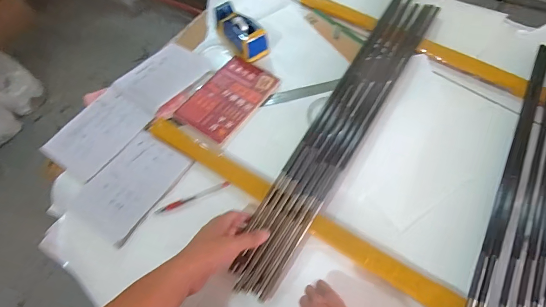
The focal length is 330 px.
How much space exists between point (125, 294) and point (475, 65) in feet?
2.48

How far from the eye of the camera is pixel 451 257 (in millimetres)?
512

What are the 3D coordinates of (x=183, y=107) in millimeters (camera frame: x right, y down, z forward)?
(-190, -99, 704)

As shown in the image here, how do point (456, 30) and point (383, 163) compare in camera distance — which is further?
point (456, 30)

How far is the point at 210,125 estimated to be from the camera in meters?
0.68

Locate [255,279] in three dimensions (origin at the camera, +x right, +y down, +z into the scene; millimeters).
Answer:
(-26, 193, 520)

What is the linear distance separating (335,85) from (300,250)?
34.6 centimetres

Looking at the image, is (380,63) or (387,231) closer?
(387,231)

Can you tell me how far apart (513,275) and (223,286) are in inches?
16.93

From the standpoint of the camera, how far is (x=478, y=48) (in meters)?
0.70

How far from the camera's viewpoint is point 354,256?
1.729 feet

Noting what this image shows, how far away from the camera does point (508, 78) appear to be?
2.141ft

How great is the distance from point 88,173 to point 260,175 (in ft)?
1.06

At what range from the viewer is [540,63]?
2.156ft

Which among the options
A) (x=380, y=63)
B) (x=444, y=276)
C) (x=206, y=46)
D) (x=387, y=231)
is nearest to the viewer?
(x=444, y=276)

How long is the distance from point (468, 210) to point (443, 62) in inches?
13.24

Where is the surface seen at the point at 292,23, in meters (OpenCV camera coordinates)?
(0.049, -0.324, 0.805)

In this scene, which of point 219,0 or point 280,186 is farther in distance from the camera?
point 219,0

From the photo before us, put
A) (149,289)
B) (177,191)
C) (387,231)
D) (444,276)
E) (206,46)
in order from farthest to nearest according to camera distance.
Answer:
(206,46) → (177,191) → (387,231) → (444,276) → (149,289)

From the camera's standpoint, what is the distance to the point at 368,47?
0.72 meters

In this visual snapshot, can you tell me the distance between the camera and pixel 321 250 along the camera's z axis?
1.771 feet

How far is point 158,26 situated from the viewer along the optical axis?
225.9 centimetres

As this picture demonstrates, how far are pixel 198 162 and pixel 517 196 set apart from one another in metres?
0.56
